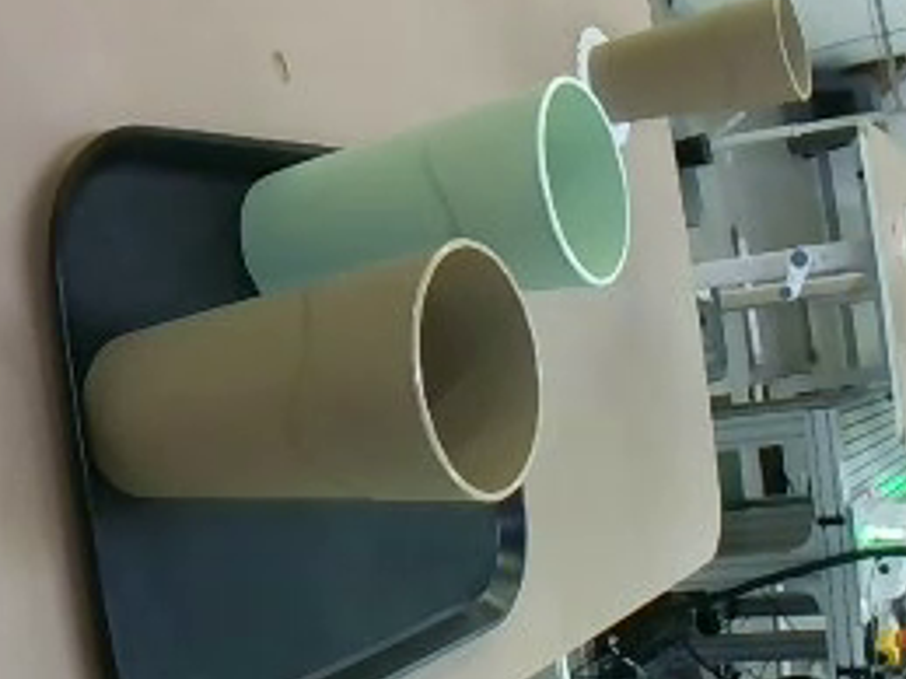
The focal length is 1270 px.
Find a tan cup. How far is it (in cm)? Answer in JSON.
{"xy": [379, 379], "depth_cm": 38.7}
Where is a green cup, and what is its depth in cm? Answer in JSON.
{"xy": [519, 176], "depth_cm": 47.7}
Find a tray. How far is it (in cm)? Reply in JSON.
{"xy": [246, 614], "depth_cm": 54.8}
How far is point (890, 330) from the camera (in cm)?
215.5
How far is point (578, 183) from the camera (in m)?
0.55
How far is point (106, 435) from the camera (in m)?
0.47
